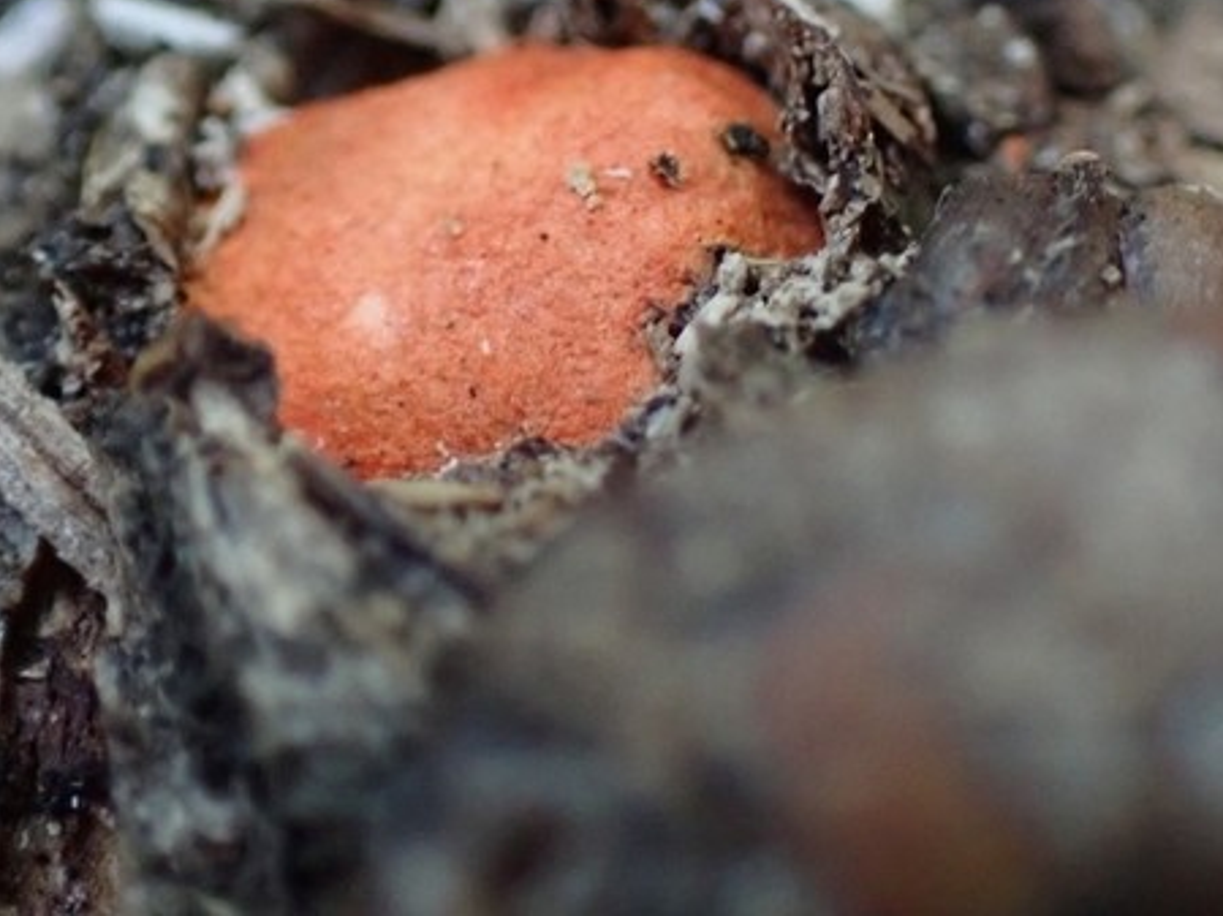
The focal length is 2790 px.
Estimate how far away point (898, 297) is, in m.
0.05
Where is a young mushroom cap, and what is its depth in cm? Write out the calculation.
Location: (493, 245)
Opposite edges: (248, 332), (775, 137)
Span in the image = sqrt((775 - 248)^2 + (332 - 137)^2) = 562 px
Real span: about 1.2 cm
Depth = focal length * real span / span in the image = 2790 * 1.2 / 562 = 6.0 cm
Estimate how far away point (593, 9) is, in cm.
6.8
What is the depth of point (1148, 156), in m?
0.07
